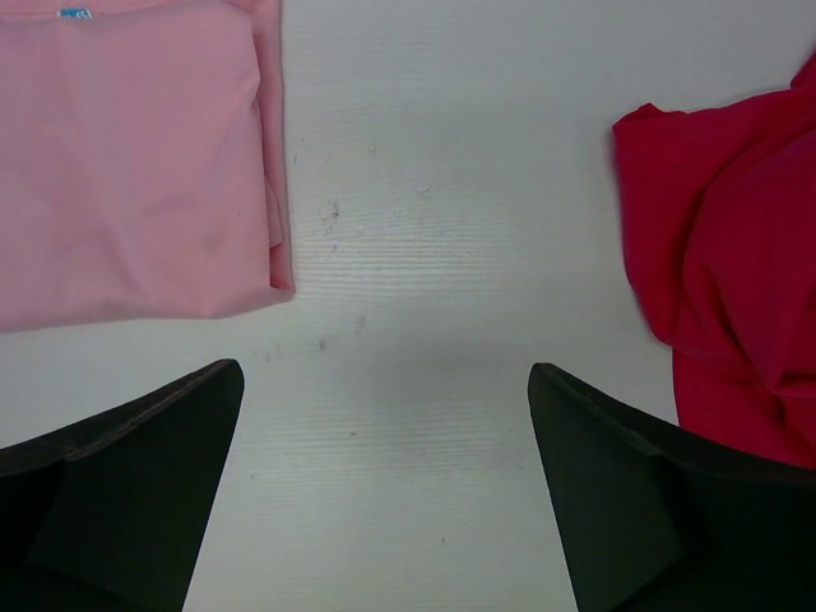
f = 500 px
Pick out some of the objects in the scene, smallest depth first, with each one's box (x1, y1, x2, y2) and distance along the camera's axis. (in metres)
1. crumpled red cloth: [613, 55, 816, 468], 0.267 m
2. folded pink cloth: [0, 0, 293, 330], 0.305 m

